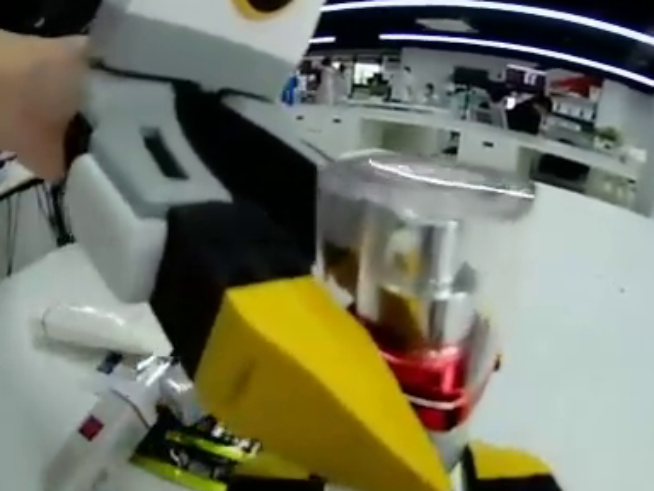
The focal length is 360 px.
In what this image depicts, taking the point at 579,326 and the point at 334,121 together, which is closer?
the point at 579,326

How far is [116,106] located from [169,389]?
16.0cm

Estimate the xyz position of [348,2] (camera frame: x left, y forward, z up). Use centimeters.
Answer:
(-11.9, 444.1, 363.9)

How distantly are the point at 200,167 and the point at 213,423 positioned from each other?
0.565 feet

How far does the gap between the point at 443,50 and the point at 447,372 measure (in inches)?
231.19

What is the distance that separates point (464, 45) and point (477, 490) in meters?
5.989

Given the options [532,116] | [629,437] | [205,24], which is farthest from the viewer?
[532,116]

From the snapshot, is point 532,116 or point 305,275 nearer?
point 305,275

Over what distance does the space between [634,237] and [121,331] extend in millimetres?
810

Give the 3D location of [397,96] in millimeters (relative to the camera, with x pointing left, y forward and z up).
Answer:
(-1000, 5137, 2338)

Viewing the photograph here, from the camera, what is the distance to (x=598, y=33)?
326.6 cm

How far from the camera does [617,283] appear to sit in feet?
1.128

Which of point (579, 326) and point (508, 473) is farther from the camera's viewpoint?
point (579, 326)

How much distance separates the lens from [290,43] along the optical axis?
4.57 inches

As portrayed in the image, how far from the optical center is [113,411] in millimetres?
163

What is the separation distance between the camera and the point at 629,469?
127mm

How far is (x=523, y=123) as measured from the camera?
2836 mm

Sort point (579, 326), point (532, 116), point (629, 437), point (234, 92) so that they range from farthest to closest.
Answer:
point (532, 116) → point (579, 326) → point (629, 437) → point (234, 92)

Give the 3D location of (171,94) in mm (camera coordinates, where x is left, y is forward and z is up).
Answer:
(49, 96, 47)

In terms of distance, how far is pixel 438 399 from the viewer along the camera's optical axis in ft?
0.230

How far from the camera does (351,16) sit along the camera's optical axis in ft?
16.280

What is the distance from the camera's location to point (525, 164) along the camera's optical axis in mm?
2193

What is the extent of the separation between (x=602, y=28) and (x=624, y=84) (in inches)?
52.95
